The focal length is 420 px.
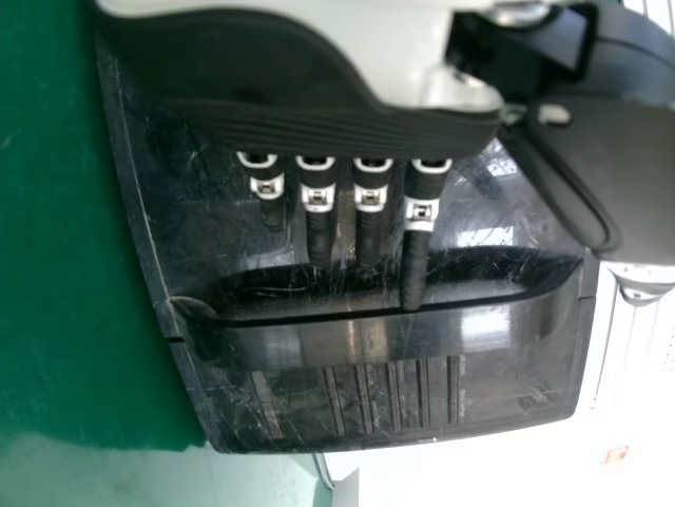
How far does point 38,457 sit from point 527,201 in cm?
24.3

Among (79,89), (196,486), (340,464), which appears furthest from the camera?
(340,464)

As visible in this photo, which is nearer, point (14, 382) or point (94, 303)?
point (14, 382)

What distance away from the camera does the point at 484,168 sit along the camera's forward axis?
7.24 inches

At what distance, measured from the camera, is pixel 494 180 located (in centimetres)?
18.6

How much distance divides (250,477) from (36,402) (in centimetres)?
24.6

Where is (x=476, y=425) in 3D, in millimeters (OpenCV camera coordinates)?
(82, 117, 242)

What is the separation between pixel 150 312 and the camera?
22.5cm

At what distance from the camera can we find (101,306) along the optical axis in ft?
0.595

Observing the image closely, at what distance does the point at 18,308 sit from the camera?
0.420ft

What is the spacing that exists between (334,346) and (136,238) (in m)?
0.117

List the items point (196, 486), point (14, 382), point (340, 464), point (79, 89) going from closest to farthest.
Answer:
point (14, 382)
point (79, 89)
point (196, 486)
point (340, 464)

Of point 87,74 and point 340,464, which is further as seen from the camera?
point 340,464

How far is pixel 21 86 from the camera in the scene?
0.133 metres

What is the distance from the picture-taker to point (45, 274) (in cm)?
14.6

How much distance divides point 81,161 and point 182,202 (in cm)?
5.6

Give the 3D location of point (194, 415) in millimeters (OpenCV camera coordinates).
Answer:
(-104, 118, 255)

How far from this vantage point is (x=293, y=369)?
18.1 centimetres

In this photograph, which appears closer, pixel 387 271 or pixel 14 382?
pixel 14 382

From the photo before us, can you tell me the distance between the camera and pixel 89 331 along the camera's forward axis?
6.65 inches

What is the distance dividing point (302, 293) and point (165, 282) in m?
0.074

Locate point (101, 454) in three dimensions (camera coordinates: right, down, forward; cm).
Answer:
(-11.7, 10.1, 15.9)

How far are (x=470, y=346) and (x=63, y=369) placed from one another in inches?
7.07
